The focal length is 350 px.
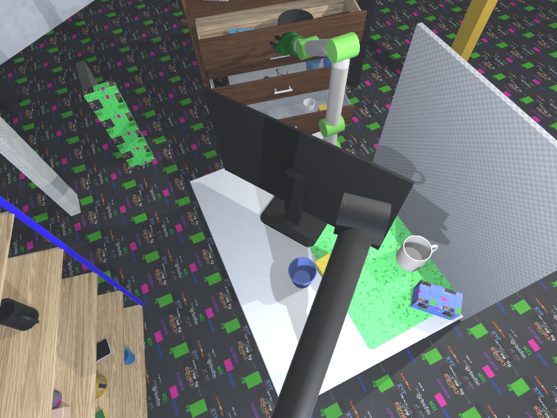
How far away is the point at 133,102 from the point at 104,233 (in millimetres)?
1046

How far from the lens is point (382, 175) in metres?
0.828

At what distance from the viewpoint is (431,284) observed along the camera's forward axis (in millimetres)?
1056

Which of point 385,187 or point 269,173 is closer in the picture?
point 385,187

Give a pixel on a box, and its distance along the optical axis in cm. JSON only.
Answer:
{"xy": [436, 300], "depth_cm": 103.2}

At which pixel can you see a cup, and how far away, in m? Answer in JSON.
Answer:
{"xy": [302, 272], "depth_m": 1.159}

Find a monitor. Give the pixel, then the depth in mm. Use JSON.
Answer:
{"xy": [303, 168], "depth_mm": 990}

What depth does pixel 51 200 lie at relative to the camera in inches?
84.13

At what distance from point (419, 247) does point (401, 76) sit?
27.80 inches

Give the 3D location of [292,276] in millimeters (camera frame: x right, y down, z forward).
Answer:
(46, 217, 1142)

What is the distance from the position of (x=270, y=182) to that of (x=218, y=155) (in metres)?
1.186

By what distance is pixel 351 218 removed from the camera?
1.460ft

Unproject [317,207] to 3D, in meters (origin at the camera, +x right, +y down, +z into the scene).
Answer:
(0.124, -0.006, 1.118)

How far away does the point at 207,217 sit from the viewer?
1.277 m

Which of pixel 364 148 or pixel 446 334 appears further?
pixel 364 148

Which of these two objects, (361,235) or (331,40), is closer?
(361,235)

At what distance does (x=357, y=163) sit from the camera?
0.844 meters

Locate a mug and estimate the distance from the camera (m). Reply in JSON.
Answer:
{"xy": [415, 251], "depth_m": 1.181}

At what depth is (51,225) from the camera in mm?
2050

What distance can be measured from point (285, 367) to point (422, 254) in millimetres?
567

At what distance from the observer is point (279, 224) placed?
1.241 meters
